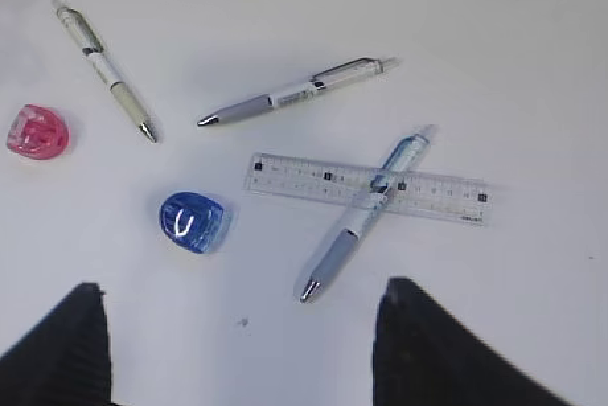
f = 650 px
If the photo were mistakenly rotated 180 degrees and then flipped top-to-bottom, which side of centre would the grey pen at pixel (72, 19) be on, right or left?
right
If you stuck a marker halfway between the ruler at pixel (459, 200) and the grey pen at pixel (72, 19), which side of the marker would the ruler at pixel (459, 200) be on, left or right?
right
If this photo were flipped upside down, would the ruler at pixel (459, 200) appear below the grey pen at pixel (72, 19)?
no
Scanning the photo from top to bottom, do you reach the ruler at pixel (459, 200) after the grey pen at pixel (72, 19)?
yes
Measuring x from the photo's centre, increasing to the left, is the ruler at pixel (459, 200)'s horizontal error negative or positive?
negative
